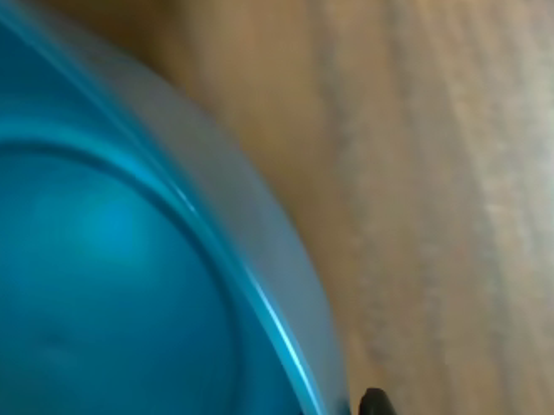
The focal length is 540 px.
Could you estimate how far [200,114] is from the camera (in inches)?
4.42

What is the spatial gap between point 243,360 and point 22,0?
86mm

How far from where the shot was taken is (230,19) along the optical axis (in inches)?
4.25

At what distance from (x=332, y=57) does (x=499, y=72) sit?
32mm

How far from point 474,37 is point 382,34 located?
1.7 centimetres

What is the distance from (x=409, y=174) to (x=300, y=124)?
0.024 meters

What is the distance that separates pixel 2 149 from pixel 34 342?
0.045m

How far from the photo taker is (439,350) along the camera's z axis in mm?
114

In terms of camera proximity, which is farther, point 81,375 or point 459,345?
point 81,375

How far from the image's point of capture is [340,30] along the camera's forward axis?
0.340ft

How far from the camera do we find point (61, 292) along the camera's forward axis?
0.129 m

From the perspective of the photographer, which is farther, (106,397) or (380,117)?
(106,397)

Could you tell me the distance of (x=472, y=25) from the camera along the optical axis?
0.320ft

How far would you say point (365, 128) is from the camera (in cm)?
10.7

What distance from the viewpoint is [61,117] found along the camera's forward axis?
0.117 metres

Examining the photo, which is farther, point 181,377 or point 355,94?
point 181,377

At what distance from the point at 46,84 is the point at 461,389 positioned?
10.8 cm

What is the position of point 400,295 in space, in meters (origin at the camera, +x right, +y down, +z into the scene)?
(0.027, 0.019, 0.113)

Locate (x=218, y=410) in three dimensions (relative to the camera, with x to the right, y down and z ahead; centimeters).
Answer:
(-1.3, 4.7, 12.5)

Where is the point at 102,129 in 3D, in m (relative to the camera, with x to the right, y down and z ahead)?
(-0.034, -0.015, 0.115)

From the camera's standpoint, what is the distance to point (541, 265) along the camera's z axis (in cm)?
10.5
